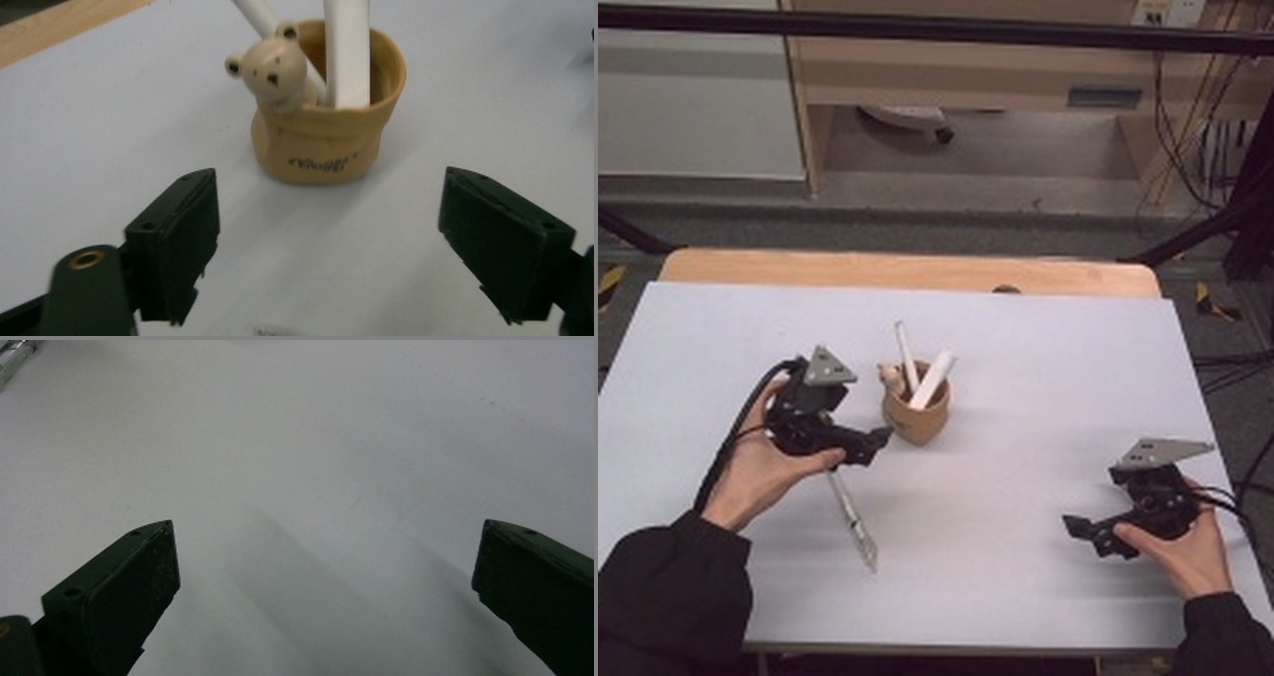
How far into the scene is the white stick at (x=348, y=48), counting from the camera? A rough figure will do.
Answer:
about 15 centimeters
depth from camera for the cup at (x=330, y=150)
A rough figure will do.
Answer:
about 16 centimeters
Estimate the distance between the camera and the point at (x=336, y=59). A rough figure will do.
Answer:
about 15 centimeters
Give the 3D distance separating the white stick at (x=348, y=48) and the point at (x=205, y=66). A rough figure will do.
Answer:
about 16 centimeters
